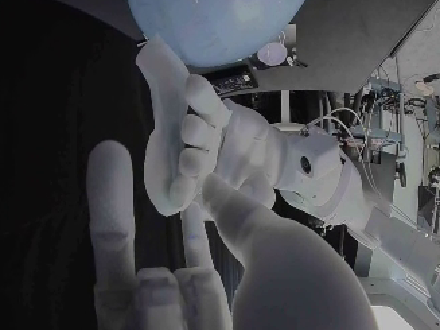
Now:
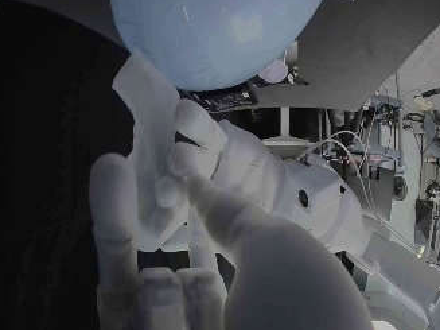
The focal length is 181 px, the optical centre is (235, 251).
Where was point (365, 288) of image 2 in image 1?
[369, 274]
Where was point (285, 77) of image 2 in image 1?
[285, 59]
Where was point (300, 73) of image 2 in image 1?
[299, 55]
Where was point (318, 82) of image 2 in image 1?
[317, 64]
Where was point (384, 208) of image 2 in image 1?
[386, 192]
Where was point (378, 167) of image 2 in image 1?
[380, 151]
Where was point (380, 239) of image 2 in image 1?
[380, 213]
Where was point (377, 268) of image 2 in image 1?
[378, 243]
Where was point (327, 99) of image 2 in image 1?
[326, 80]
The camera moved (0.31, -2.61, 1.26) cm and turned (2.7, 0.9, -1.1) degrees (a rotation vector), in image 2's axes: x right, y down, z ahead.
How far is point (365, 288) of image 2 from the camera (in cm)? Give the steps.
Match in image 1: (369, 274)
Lens distortion: too large to triangulate
Depth ≈ 281.2 cm
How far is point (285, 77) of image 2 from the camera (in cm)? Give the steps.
Match in image 1: (285, 59)
Lens distortion: too large to triangulate
Depth ≈ 38.9 cm
